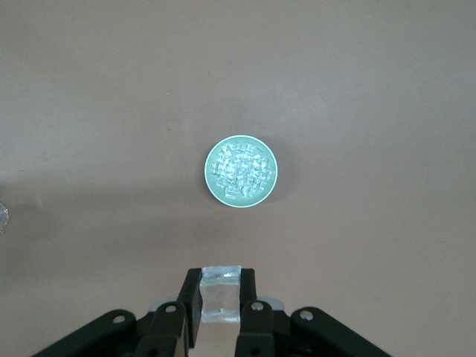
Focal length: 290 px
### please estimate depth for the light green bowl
Maybe 0.558 m.

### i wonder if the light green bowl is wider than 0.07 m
yes

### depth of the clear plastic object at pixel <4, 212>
Depth: 0.604 m.

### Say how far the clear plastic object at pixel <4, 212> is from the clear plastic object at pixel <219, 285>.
That's roughly 0.670 m.

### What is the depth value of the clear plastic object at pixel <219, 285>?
Close to 0.147 m.

